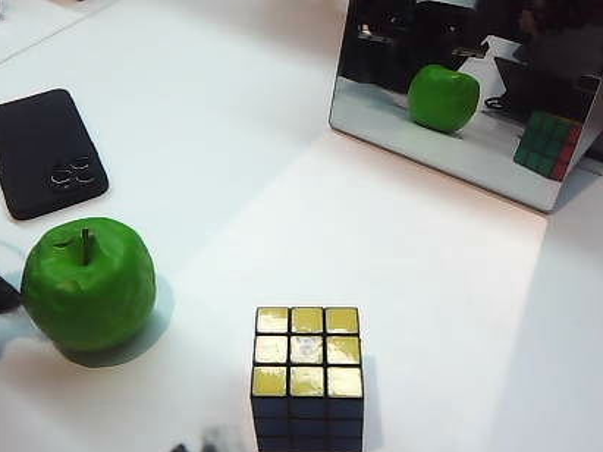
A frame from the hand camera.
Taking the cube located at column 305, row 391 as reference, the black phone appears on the left side in the photo.
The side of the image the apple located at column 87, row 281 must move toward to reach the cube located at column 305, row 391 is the right.
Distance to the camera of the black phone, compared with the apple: farther.
